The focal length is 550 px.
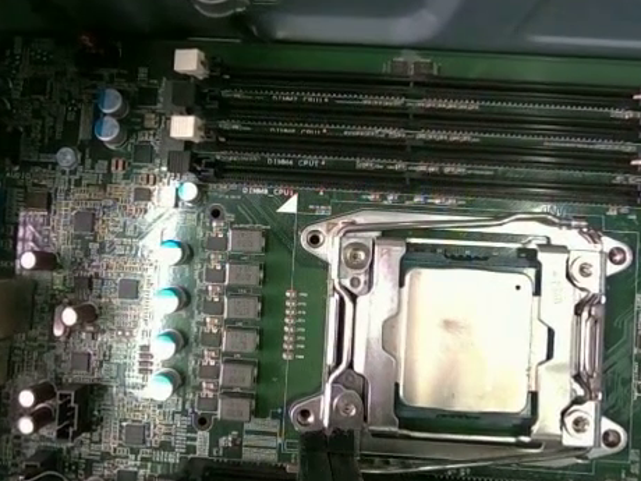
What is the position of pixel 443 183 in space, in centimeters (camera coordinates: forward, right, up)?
(17.6, 3.8, 1.8)

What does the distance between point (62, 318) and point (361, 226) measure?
0.096 meters

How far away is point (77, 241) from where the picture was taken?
0.173m

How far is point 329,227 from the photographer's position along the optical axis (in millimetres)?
175

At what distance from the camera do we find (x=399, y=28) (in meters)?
0.174

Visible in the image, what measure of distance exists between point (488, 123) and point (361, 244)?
5.6 centimetres

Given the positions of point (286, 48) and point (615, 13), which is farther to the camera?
point (286, 48)

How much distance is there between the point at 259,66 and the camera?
6.96 inches

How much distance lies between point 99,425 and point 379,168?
0.398ft

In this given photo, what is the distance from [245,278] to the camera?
0.551ft

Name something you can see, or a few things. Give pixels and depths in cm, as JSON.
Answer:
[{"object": "cpu cover", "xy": [588, 339], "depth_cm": 17.2}]

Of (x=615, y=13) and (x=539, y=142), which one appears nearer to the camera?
(x=615, y=13)

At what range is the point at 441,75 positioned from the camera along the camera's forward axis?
0.178 m

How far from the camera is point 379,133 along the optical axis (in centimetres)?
17.7

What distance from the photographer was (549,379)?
0.170 m

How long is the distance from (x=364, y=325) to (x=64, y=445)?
4.06 inches

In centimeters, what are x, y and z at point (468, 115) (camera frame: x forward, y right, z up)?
(17.8, 4.7, 4.0)
